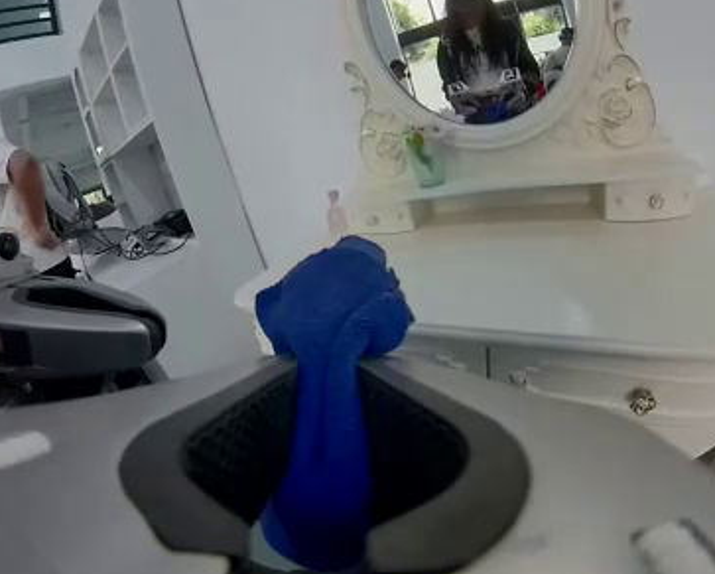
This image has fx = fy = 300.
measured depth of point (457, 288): 46.4 cm
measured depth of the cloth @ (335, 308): 11.8 cm
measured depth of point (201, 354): 108.9 cm
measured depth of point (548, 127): 48.7 cm
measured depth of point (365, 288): 12.1 cm
